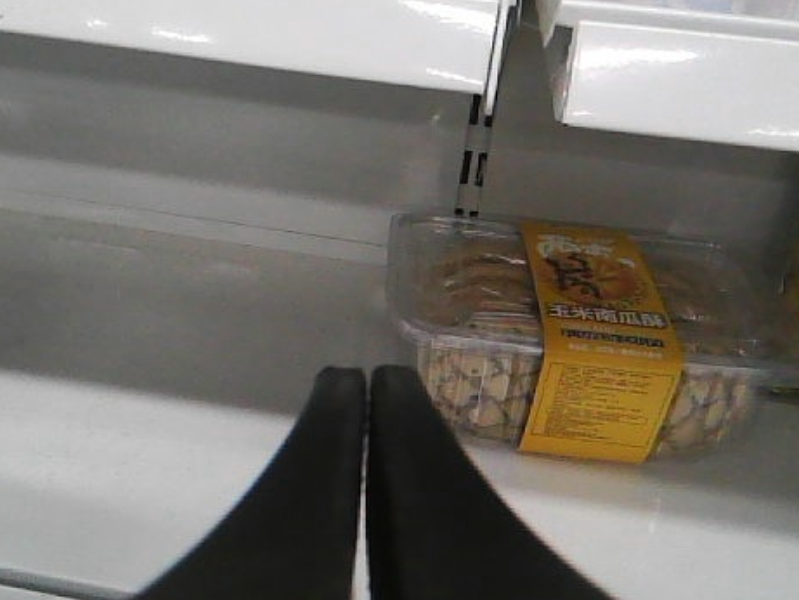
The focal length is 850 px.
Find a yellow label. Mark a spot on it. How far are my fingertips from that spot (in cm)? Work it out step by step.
Where the fingertips would meet: at (373, 430), depth ≈ 12.0 cm
Yellow label: at (610, 371), depth ≈ 46.0 cm
Ahead = object depth - fingertip depth = 46.0 - 12.0 = 34.0 cm
Right of the fingertips ≈ 12.8 cm
Down from the fingertips ≈ 5.3 cm
Straight-line distance = √(ahead² + right² + down²) = √(34.0² + 12.8² + 5.3²) = 36.7 cm
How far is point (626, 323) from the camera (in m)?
0.477
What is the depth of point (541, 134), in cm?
63.3
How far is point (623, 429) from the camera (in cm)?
48.5
